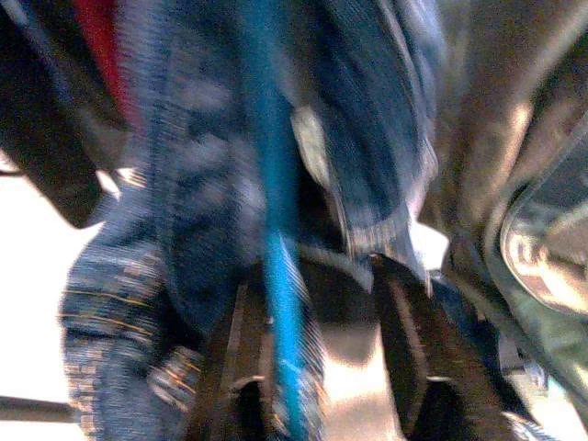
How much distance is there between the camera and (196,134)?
0.104 meters

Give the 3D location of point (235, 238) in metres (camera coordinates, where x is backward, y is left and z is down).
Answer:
(-0.104, 0.016, 0.007)

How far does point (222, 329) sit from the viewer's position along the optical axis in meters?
0.081

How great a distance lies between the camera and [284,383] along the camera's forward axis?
87mm

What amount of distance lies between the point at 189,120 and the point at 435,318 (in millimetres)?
79

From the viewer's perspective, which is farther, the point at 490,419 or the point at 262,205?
the point at 262,205

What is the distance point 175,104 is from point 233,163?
0.86 inches

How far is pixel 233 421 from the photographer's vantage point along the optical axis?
6.6 centimetres

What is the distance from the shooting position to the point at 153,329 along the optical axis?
0.369 feet

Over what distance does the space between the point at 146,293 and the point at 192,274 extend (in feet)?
0.056

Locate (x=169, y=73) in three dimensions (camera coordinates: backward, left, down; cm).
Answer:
(-9.8, 3.2, -3.7)

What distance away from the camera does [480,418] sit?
0.201 feet

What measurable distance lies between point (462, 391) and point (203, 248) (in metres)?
0.071

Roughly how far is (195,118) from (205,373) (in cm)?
6.6

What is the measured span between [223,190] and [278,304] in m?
0.037

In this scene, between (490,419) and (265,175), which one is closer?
(490,419)

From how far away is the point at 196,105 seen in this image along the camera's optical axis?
0.103m

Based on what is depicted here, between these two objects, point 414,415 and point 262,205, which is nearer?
point 414,415

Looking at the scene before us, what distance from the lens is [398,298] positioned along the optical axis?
87mm

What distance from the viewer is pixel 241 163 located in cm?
10.5

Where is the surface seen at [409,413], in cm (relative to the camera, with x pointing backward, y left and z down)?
(-7.1, -2.2, 3.8)
